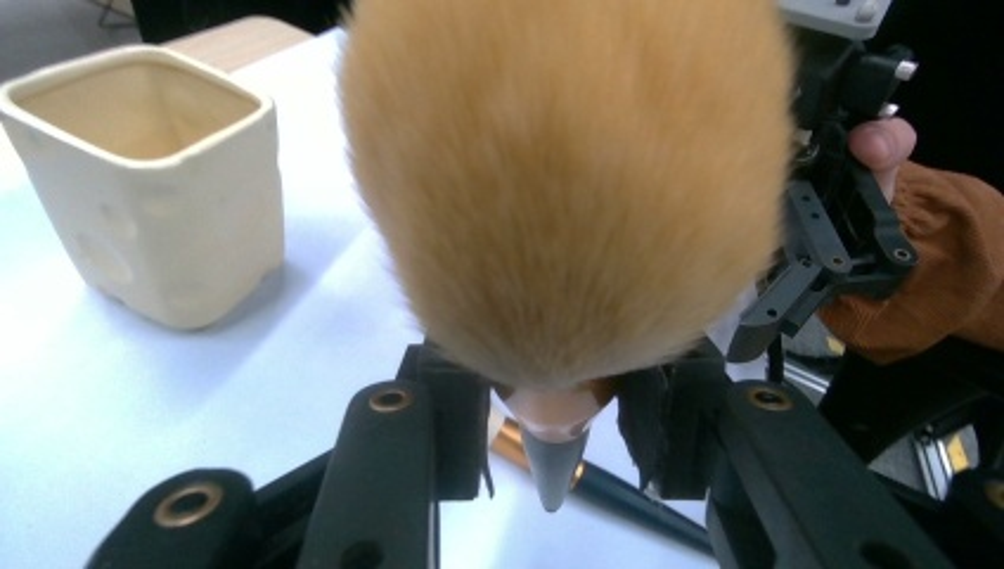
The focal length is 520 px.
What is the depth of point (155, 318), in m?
0.262
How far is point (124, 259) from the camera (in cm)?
23.0
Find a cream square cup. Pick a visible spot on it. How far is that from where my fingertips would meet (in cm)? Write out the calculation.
Where the fingertips would meet: pixel (546, 319), depth: about 11.4 cm
Cream square cup: pixel (152, 178), depth: about 19.8 cm
Forward = object depth - fingertip depth = 19.8 - 11.4 = 8.4 cm
Right of the fingertips: about -14.6 cm
Down from the fingertips: about -4.9 cm
Total distance = sqrt(forward^2 + right^2 + down^2) = sqrt(8.4^2 + (-14.6)^2 + (-4.9)^2) = 17.5 cm
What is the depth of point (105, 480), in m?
0.216
